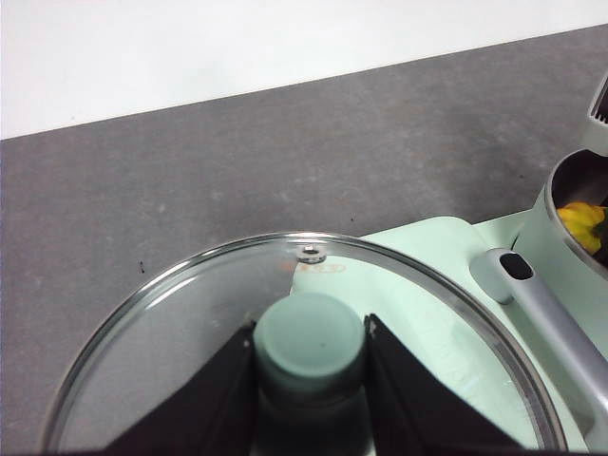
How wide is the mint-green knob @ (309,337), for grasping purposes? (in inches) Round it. To grasp the mint-green knob @ (309,337), the gripper must open about 1in.
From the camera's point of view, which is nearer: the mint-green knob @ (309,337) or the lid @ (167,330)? Of the two, the mint-green knob @ (309,337) and the lid @ (167,330), the one nearest the camera is the mint-green knob.
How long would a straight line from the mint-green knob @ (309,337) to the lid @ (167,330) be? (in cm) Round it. Going straight from the mint-green knob @ (309,337) to the lid @ (167,330) covers 8cm.
